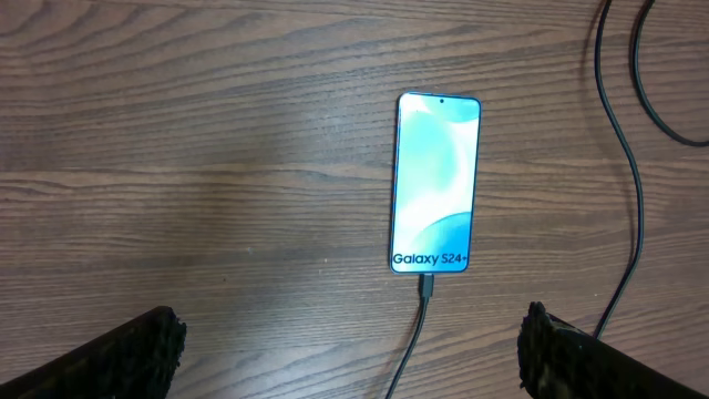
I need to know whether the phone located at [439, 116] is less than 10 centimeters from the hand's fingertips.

No.

